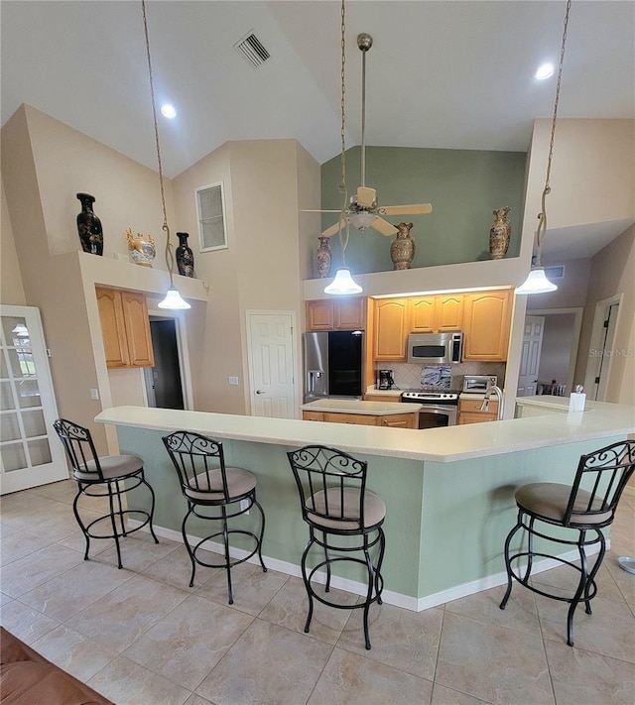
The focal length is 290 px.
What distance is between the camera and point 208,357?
4371 mm

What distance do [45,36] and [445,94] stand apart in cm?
373

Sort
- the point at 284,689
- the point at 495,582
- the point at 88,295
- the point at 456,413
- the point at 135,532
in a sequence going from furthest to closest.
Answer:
the point at 456,413 → the point at 88,295 → the point at 135,532 → the point at 495,582 → the point at 284,689

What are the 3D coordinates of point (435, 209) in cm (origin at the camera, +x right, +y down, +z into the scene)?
(168, -205, 415)

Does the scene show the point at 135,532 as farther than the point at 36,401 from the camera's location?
No

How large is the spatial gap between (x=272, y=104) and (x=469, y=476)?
14.0ft

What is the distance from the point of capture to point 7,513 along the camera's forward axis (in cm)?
278

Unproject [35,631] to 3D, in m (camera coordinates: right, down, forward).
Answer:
(-1.58, 1.56, 1.62)

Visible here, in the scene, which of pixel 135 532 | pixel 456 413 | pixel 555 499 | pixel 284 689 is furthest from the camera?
pixel 456 413

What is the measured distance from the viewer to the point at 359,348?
4117 mm

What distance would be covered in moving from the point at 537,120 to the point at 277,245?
3298 mm

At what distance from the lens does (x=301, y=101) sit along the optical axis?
3.47 m

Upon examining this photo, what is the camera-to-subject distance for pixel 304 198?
4.21 metres

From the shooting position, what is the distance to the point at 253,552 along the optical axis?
1.90 m

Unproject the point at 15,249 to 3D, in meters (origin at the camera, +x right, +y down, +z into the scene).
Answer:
(-3.36, -1.15, 3.23)

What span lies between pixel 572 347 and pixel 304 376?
14.3 ft

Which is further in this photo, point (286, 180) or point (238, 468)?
point (286, 180)

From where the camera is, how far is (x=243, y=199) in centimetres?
397

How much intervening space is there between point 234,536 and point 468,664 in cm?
150

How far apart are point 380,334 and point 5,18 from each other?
4.66 meters

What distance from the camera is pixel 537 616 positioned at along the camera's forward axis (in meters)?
1.64

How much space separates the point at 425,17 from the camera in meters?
2.33

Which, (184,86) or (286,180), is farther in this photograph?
(286,180)
